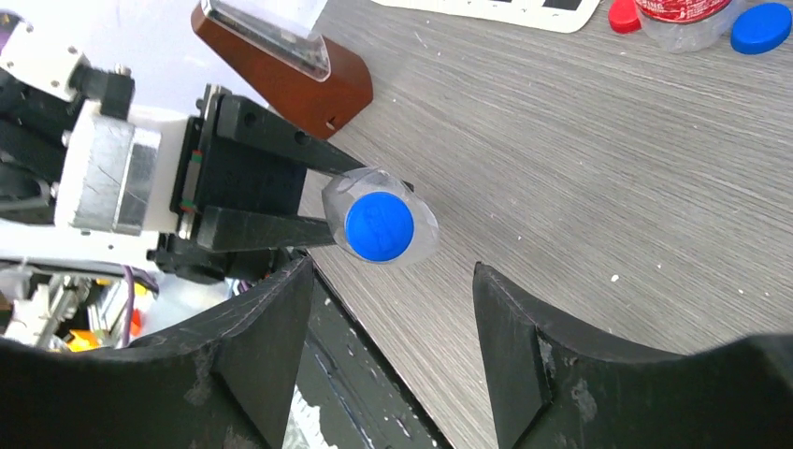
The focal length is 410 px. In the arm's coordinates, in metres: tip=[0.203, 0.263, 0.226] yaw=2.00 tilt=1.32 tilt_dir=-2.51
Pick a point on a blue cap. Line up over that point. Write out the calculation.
Blue cap: at (378, 228)
Spot straight below the gripper: (569, 326)
Gap right in the image ~ -0.015 m
Gap up in the image ~ 0.023 m
Image right, in the arm's axes = (cos(yaw), sin(yaw)) = (cos(2.00), sin(2.00)) = (-0.416, 0.909)
Image up, in the arm's axes = (-sin(yaw), cos(yaw)) = (-0.909, -0.416)
Move = gap right * image right + gap up * image up = -0.015 * (-0.416, 0.909) + 0.023 * (-0.909, -0.416) = (-0.015, -0.023) m
Goal = tip + move = (0.203, 0.263) + (-0.015, -0.023) = (0.188, 0.240) m
Distance to move = sqrt((-0.015)**2 + (-0.023)**2) = 0.027 m
Lined up before moving (within 0.02 m)? 0.027 >= 0.02, so no
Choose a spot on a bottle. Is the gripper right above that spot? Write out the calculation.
Bottle: at (686, 23)
Spot straight below the gripper: (569, 326)
Gap right in the image ~ 0.118 m
Gap up in the image ~ 0.178 m
Image right, in the arm's axes = (cos(yaw), sin(yaw)) = (cos(2.00), sin(2.00)) = (-0.416, 0.909)
Image up, in the arm's axes = (-sin(yaw), cos(yaw)) = (-0.909, -0.416)
Move = gap right * image right + gap up * image up = 0.118 * (-0.416, 0.909) + 0.178 * (-0.909, -0.416) = (-0.211, 0.033) m
Goal = tip + move = (0.203, 0.263) + (-0.211, 0.033) = (-0.008, 0.296) m
Distance to move = sqrt((-0.211)**2 + 0.033**2) = 0.214 m
Lined up (within 0.02 m)? 0.214 >= 0.02, so no
